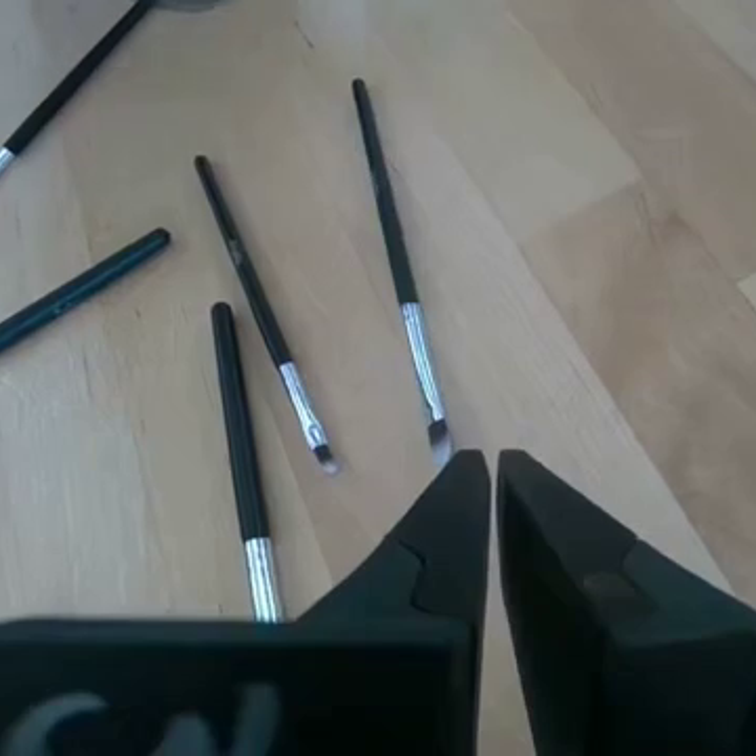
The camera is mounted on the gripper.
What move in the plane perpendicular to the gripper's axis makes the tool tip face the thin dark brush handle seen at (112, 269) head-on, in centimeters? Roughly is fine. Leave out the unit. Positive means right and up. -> (-13, 1)
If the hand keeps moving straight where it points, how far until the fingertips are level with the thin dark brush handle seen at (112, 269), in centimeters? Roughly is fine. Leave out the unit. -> 15
